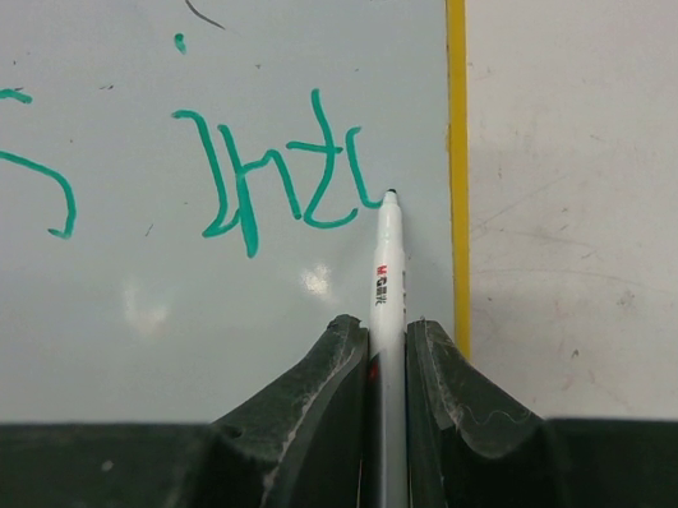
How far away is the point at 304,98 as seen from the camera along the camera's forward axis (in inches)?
7.04

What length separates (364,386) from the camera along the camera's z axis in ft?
0.40

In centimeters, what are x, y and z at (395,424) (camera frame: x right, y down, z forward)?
(1.2, 3.5, 11.4)

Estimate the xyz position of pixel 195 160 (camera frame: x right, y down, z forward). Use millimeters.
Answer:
(-46, -31, 189)

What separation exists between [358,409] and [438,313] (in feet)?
0.35

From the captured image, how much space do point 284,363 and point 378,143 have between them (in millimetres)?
93

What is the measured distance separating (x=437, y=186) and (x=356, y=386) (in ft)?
0.33

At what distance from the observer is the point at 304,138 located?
0.604 ft

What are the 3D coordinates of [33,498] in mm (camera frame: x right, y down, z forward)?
(-16, 13, 31)

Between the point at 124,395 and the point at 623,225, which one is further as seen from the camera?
the point at 623,225

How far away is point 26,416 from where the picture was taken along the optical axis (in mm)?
231

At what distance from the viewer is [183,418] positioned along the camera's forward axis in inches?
9.04

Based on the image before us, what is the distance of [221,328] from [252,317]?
1.3 cm

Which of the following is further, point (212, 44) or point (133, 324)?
point (133, 324)

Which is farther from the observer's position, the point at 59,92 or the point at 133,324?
the point at 133,324

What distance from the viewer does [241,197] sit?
0.19m

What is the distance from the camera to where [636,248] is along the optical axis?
0.37m

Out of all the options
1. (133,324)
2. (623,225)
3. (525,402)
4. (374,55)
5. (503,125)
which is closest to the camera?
(374,55)

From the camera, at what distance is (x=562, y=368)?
335mm

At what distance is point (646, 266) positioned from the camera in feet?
1.20

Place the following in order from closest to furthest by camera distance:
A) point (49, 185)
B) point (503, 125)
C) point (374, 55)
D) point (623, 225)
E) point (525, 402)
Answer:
point (374, 55)
point (49, 185)
point (525, 402)
point (623, 225)
point (503, 125)

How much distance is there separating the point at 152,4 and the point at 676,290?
0.35m

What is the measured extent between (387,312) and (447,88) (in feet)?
0.26
